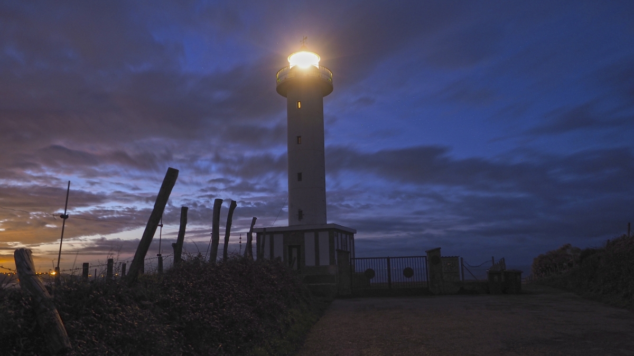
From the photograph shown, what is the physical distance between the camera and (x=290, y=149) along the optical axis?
92.3 feet

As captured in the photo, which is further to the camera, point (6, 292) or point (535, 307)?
point (535, 307)

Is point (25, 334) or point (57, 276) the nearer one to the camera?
point (25, 334)

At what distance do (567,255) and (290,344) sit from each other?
30.7m

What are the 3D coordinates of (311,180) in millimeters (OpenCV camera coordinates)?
(-312, 131, 27250)

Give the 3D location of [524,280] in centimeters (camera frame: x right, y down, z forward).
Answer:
(1799, 894, 3809)

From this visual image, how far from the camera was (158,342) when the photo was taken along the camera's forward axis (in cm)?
572

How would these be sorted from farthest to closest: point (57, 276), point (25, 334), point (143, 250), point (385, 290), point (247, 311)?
point (385, 290) → point (247, 311) → point (143, 250) → point (57, 276) → point (25, 334)

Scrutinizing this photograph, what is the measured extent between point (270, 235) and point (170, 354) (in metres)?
20.5

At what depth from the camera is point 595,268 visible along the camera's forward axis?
1856cm

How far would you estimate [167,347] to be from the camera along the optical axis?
585 centimetres

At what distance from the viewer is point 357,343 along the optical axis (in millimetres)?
9398

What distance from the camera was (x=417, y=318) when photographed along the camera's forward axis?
12.7 meters

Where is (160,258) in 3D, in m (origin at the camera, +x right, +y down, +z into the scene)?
(-3.44, 1.77, 9.68)

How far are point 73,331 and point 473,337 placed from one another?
777 centimetres

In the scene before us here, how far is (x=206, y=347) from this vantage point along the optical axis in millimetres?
6672

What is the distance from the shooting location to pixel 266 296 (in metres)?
10.8

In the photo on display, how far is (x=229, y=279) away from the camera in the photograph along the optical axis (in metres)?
9.70

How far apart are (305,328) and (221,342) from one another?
4.35 meters

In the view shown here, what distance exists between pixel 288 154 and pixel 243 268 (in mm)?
17174

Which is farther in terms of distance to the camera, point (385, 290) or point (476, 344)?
point (385, 290)

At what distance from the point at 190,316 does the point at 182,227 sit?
12.6 feet

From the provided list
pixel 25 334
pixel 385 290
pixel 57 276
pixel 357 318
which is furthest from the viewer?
pixel 385 290
